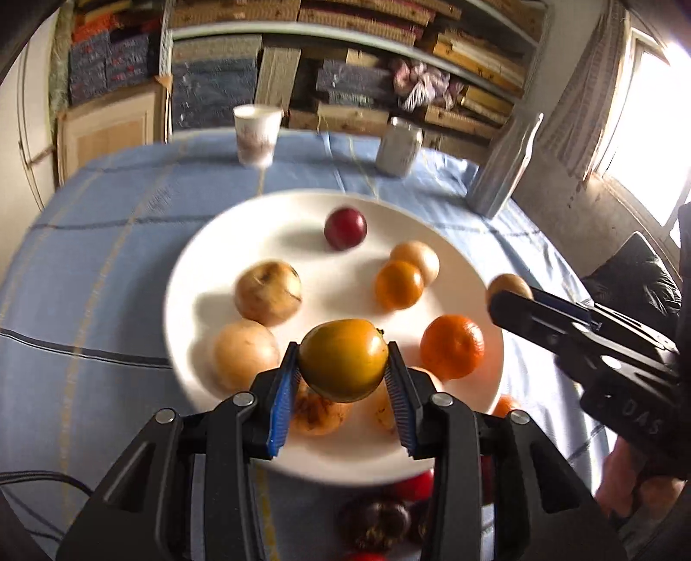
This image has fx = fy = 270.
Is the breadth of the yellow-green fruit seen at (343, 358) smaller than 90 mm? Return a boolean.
True
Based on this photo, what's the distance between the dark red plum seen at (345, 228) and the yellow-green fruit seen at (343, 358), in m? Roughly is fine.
0.16 m
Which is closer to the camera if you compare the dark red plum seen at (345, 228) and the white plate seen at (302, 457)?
The white plate
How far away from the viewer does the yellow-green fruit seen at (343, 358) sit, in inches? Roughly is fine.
4 in
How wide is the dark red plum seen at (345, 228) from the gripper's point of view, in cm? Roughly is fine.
4 cm
